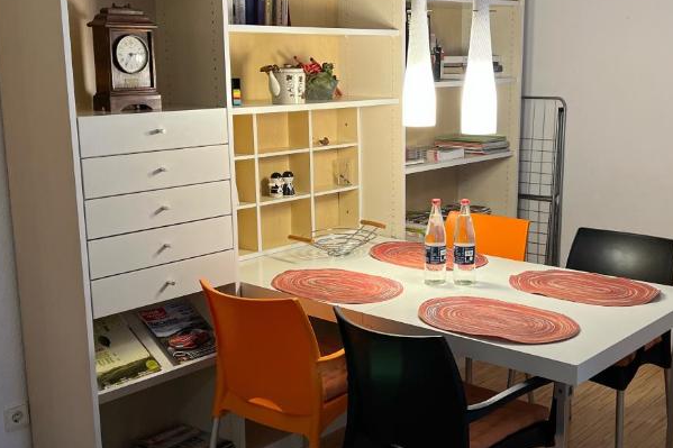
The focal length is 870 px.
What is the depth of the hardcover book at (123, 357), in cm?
295.5
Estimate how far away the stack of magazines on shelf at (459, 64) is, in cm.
427.3
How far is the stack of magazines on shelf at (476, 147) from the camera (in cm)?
448.0
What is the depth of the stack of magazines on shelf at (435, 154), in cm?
418.8
